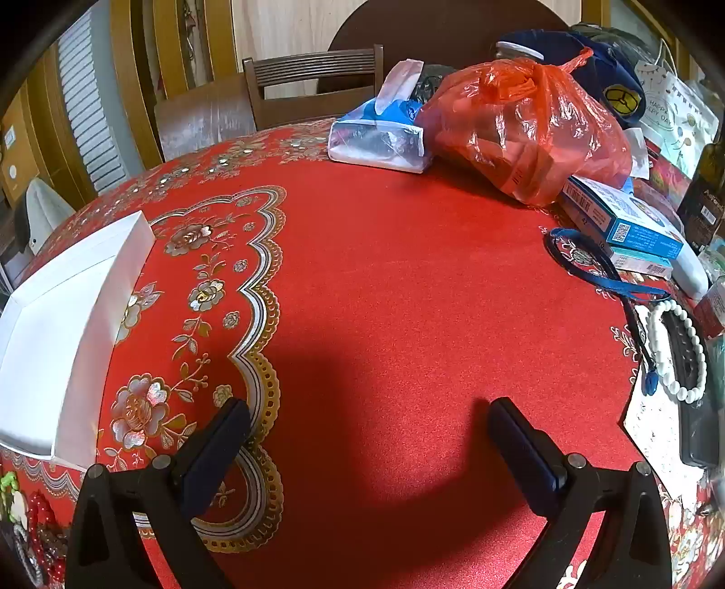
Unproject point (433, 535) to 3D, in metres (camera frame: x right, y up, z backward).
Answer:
(0.026, -0.082, -0.082)

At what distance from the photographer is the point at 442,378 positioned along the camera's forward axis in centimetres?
12.1

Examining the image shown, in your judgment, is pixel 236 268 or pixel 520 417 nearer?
pixel 520 417

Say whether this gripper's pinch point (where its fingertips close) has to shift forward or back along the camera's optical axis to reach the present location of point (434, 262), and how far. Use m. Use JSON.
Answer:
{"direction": "forward", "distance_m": 0.036}

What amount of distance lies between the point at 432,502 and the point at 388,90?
33.4cm

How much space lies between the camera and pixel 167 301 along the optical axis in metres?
0.152

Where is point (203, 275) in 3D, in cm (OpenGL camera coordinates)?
(-10.9, 3.1, -16.4)

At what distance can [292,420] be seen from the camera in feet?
0.363

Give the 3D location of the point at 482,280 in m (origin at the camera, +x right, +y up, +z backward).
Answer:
(0.070, 0.025, -0.157)

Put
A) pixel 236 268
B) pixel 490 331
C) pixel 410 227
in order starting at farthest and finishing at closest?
pixel 410 227 > pixel 236 268 > pixel 490 331

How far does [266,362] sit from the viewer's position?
127mm

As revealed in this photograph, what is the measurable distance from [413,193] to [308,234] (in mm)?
99

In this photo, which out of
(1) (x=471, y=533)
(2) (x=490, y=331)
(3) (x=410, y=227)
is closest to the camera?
(1) (x=471, y=533)

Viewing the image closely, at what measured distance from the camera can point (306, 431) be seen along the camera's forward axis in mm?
108

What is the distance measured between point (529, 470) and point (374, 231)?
0.165m

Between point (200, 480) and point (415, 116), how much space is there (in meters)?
0.309

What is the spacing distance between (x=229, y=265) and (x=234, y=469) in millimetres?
128

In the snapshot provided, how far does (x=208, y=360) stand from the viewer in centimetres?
12.7

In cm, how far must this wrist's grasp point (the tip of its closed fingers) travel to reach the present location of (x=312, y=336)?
4.0

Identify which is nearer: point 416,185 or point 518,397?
point 518,397

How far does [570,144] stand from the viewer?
154mm

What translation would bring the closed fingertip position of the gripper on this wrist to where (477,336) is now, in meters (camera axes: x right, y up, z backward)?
(0.056, 0.029, -0.005)

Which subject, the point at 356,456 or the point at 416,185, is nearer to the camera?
the point at 356,456

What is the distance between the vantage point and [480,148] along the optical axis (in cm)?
18.1

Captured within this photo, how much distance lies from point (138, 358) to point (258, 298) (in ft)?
0.287

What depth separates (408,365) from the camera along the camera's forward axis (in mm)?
126

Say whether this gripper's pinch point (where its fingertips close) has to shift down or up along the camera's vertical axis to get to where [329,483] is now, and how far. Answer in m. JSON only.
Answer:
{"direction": "down", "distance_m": 0.027}
